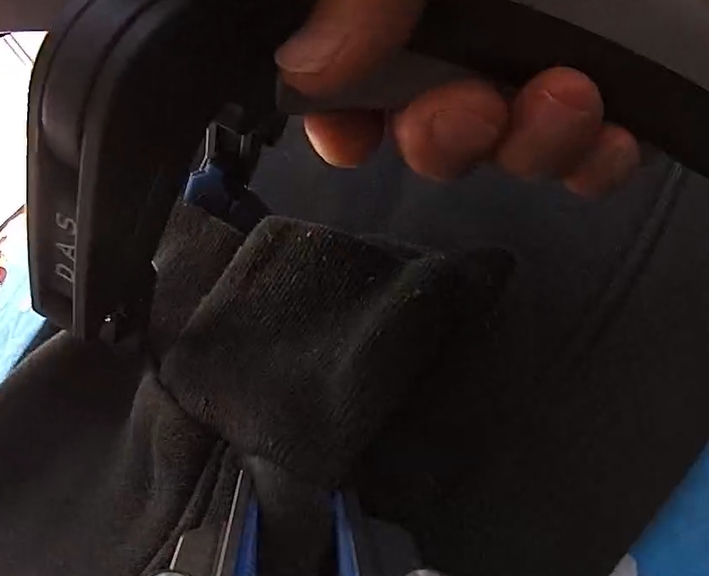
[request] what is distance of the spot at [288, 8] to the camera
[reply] around 7.9 cm
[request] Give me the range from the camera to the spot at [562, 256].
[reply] around 17.5 cm
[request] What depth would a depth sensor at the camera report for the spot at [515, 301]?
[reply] around 16.4 cm
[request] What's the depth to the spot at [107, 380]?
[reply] around 18.5 cm
